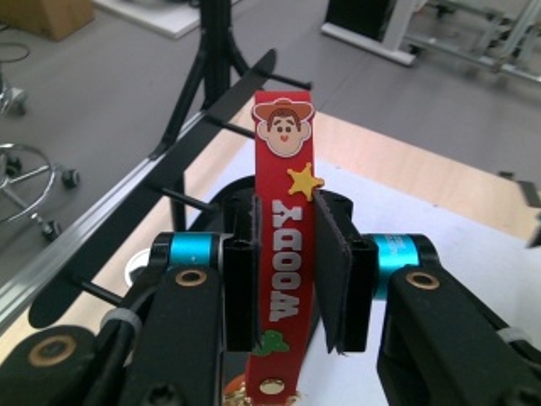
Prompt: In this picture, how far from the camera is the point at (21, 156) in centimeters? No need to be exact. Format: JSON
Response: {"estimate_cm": 124}

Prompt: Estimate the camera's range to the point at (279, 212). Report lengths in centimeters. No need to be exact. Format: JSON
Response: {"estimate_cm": 10}

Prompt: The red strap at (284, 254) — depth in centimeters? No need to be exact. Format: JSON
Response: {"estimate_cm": 10}

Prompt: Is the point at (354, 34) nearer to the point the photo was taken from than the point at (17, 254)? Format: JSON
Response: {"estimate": false}

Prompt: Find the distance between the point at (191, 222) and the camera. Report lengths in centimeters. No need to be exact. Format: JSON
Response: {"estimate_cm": 41}

